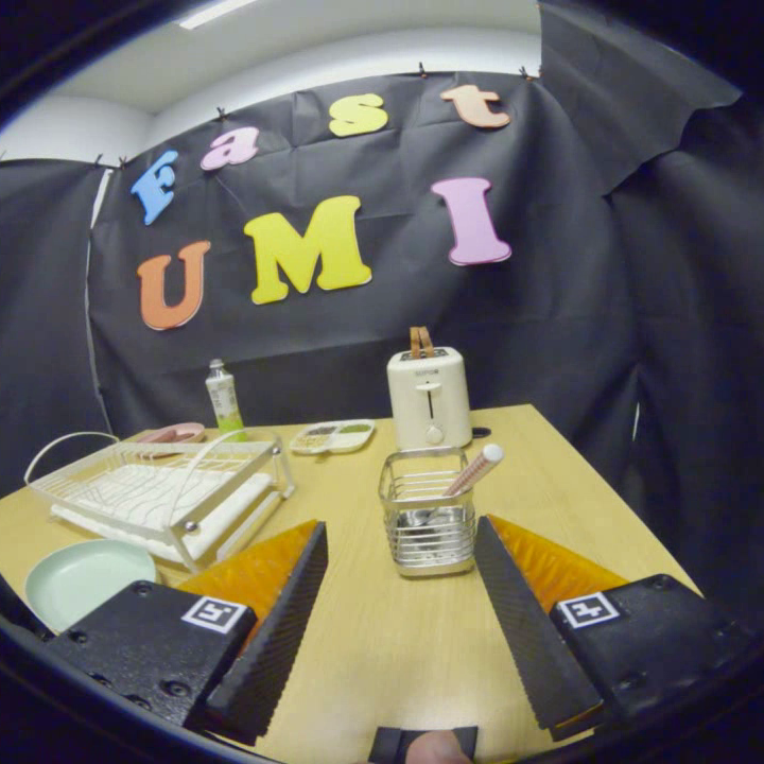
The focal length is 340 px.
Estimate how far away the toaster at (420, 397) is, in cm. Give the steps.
Physical size ≈ 11.4 cm
Edge pixels: (392, 401), (467, 391)
Size in pixels = √((467 − 392)² + (401 − 391)²) = 76 px
Distance = focal length × physical size ÷ size in pixels = 340 × 11.4 ÷ 76 = 51.0 cm
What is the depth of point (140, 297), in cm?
85.2
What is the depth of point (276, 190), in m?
0.777
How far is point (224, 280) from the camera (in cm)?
83.8
